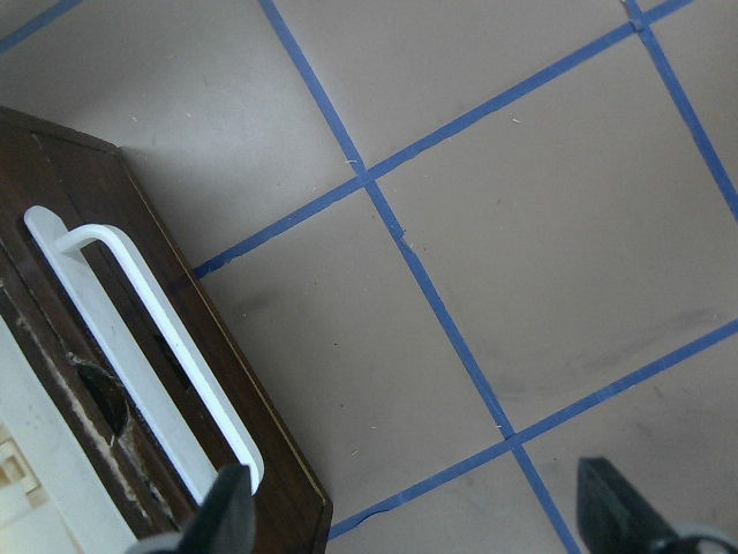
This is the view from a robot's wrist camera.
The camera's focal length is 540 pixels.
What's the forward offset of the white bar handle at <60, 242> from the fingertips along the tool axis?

11.2 centimeters

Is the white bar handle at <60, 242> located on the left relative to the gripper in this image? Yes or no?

yes

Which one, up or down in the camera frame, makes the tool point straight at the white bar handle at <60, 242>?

up

